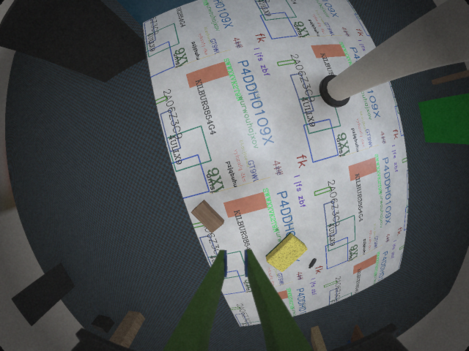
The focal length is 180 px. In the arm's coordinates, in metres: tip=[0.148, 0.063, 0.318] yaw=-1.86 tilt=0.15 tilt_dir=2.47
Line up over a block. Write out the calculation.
Block: at (207, 216)
Where the gripper would land: (241, 185)
Error right in the picture: about -0.085 m
Error up in the picture: about -0.075 m
Picture right, in the arm's axes = (cos(yaw), sin(yaw)) = (cos(-1.86), sin(-1.86)) = (-0.285, -0.958)
Picture up, in the arm's axes = (-sin(yaw), cos(yaw)) = (0.958, -0.285)
Move = error right * picture right + error up * picture up = -0.085 * (-0.285, -0.958) + (-0.075) * (0.958, -0.285) = (-0.048, 0.103) m
Goal = tip + move = (0.148, 0.063) + (-0.048, 0.103) = (0.100, 0.166) m
Length of the move = sqrt((-0.048)^2 + 0.103^2) = 0.114 m
Lined up before the move (within 0.02 m)? 0.114 >= 0.02, so no
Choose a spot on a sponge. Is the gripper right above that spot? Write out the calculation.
Sponge: at (286, 252)
Where the gripper would land: (241, 185)
Error right in the picture: about 0.119 m
Error up in the picture: about -0.180 m
Picture right, in the arm's axes = (cos(yaw), sin(yaw)) = (cos(-1.86), sin(-1.86)) = (-0.285, -0.958)
Picture up, in the arm's axes = (-sin(yaw), cos(yaw)) = (0.958, -0.285)
Move = error right * picture right + error up * picture up = 0.119 * (-0.285, -0.958) + (-0.180) * (0.958, -0.285) = (-0.206, -0.063) m
Goal = tip + move = (0.148, 0.063) + (-0.206, -0.063) = (-0.058, 0.000) m
Length of the move = sqrt((-0.206)^2 + (-0.063)^2) = 0.215 m
Lined up (within 0.02 m)? 0.215 >= 0.02, so no
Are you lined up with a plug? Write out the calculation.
Plug: at (312, 262)
Where the gripper would land: (241, 185)
Error right in the picture: about 0.215 m
Error up in the picture: about -0.244 m
Picture right, in the arm's axes = (cos(yaw), sin(yaw)) = (cos(-1.86), sin(-1.86)) = (-0.285, -0.958)
Picture up, in the arm's axes = (-sin(yaw), cos(yaw)) = (0.958, -0.285)
Move = error right * picture right + error up * picture up = 0.215 * (-0.285, -0.958) + (-0.244) * (0.958, -0.285) = (-0.295, -0.136) m
Goal = tip + move = (0.148, 0.063) + (-0.295, -0.136) = (-0.147, -0.073) m
Length of the move = sqrt((-0.295)^2 + (-0.136)^2) = 0.325 m
Lined up (within 0.02 m)? 0.325 >= 0.02, so no
